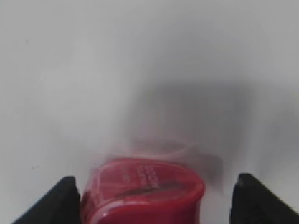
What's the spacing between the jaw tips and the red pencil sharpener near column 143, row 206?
1.8 cm
